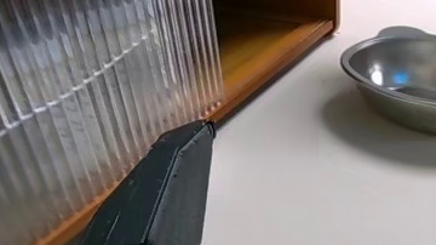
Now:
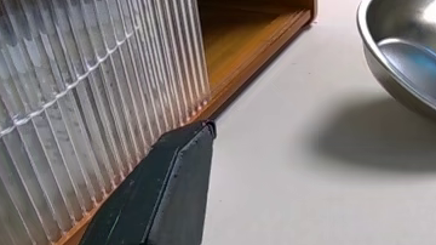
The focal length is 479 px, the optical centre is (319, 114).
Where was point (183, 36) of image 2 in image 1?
[198, 41]
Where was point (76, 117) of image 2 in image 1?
[91, 110]
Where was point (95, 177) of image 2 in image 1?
[107, 166]
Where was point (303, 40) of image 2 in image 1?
[324, 49]
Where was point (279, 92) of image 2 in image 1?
[293, 98]
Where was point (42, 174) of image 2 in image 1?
[57, 159]
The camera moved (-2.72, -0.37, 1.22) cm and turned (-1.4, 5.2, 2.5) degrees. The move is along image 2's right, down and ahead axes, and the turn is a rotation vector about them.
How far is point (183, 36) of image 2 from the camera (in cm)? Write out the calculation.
Same point in image 1: (198, 41)
Lens distortion: small
Corrected for the turn = (198, 41) rotated by (1.4, -5.2, -2.5) degrees = (146, 33)
Disparity in x = 146 - 183 = -37 px
Pixels from centre = 146 - 319 = -173 px
Depth = (focal length * move right - pixels from centre * move ahead) / disparity = (479 * (-2.72) - (-173) * 1.22) / (-37) = (-1302.88 - (-211.06)) / (-37) = -1091.82 / (-37) = 29.5 cm
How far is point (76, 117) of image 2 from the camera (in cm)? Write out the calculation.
Same point in image 1: (91, 110)
Lens distortion: small
Corrected for the turn = (91, 110) rotated by (1.4, -5.2, -2.5) degrees = (35, 109)
Disparity in x = 35 - 76 = -41 px
Pixels from centre = 35 - 319 = -284 px
Depth = (focal length * move right - pixels from centre * move ahead) / disparity = (479 * (-2.72) - (-284) * 1.22) / (-41) = (-1302.88 - (-346.48)) / (-41) = -956.4 / (-41) = 23.3 cm
